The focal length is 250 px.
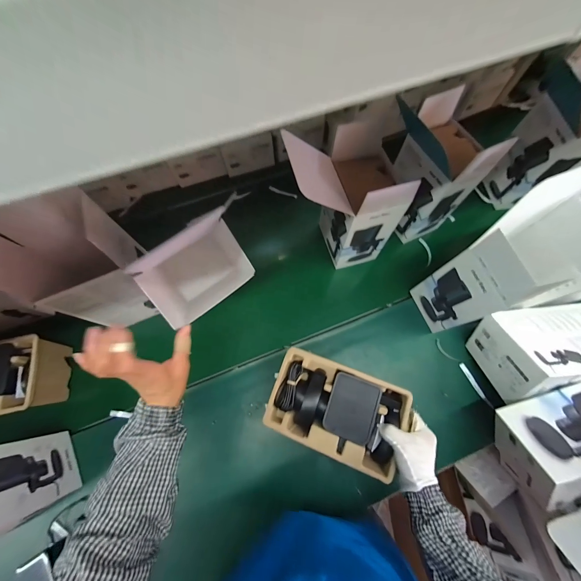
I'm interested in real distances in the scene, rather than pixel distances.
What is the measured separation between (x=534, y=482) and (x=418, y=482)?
269mm

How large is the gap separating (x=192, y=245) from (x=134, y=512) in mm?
494

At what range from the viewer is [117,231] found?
475 millimetres

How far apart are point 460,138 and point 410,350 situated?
1.603 ft

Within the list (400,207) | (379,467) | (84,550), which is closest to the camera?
(84,550)

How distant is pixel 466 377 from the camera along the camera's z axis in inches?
23.08

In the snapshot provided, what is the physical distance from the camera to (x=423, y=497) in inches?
14.04

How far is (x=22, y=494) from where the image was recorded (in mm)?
420

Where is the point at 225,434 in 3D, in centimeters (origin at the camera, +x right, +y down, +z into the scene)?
(-14.6, 32.4, 57.0)

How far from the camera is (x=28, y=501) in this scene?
42.5 cm

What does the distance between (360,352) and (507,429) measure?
288 mm

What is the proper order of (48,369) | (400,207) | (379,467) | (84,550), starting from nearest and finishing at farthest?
(84,550) < (379,467) < (400,207) < (48,369)

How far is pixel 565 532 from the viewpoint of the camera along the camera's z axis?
15.55 inches

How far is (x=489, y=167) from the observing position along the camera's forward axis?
0.514 metres

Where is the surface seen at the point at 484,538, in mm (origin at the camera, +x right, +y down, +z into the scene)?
(492, 631, 643)

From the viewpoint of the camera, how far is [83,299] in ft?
1.551

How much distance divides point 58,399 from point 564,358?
1022 millimetres

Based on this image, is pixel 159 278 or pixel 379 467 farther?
pixel 159 278

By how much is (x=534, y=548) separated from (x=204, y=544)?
0.741 meters

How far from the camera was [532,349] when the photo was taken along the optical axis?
0.463 meters

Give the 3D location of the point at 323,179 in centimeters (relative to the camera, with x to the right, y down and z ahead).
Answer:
(5.9, -19.6, 44.9)

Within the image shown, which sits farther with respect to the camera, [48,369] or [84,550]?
[48,369]

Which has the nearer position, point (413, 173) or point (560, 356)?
point (560, 356)
